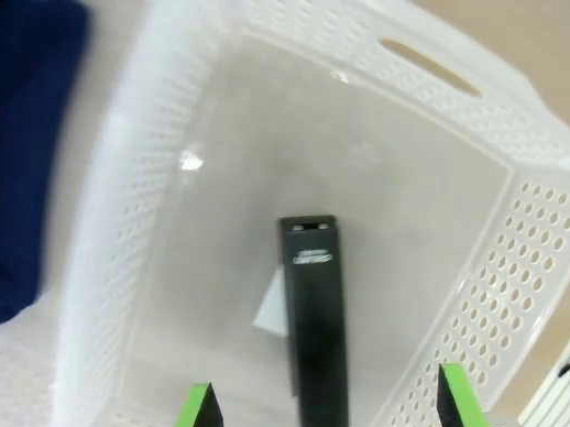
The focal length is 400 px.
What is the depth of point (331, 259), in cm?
19.4
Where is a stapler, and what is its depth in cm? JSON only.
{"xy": [316, 324], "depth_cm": 19.8}
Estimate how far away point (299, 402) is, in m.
0.21
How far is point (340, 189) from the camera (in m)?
0.22
